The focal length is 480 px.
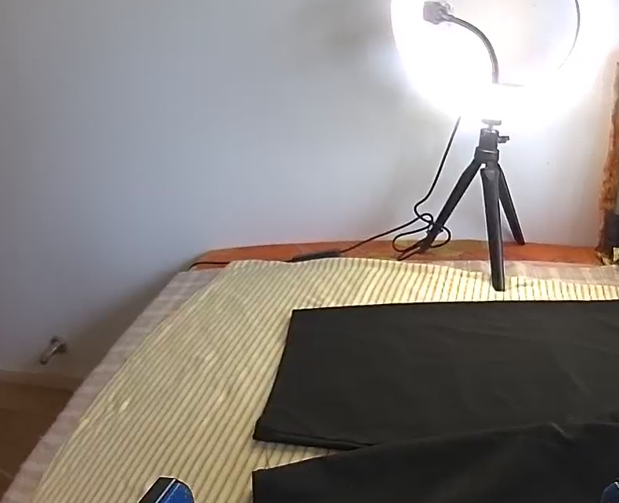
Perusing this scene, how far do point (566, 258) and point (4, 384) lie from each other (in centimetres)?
138.9

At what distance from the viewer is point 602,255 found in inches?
23.40

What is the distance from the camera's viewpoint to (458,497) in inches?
10.71

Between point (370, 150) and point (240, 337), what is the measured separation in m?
0.332

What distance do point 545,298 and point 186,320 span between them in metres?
0.430

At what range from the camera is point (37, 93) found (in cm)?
77.5

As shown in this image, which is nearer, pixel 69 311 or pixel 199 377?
pixel 199 377

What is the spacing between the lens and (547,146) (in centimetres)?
61.1

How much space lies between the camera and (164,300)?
0.641 metres

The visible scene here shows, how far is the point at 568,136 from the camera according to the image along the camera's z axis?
59.5cm

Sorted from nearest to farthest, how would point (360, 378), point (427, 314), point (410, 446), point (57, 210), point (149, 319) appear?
point (410, 446) → point (360, 378) → point (427, 314) → point (149, 319) → point (57, 210)

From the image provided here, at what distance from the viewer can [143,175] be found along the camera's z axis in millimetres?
792

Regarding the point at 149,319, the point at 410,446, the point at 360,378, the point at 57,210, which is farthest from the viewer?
the point at 57,210

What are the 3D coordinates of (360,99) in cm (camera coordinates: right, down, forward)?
(6.5, -21.6, 65.8)

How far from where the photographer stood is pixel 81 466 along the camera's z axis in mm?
366

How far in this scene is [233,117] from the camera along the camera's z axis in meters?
0.713

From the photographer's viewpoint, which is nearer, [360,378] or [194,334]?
[360,378]

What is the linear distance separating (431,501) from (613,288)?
39.5cm

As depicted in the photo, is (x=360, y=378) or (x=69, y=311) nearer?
(x=360, y=378)

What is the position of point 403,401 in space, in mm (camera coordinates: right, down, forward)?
(77, 124, 382)

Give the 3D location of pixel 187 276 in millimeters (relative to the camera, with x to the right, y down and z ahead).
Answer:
(-181, 33, 701)

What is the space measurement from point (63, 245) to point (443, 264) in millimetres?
742

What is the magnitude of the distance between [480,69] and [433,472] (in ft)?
1.507
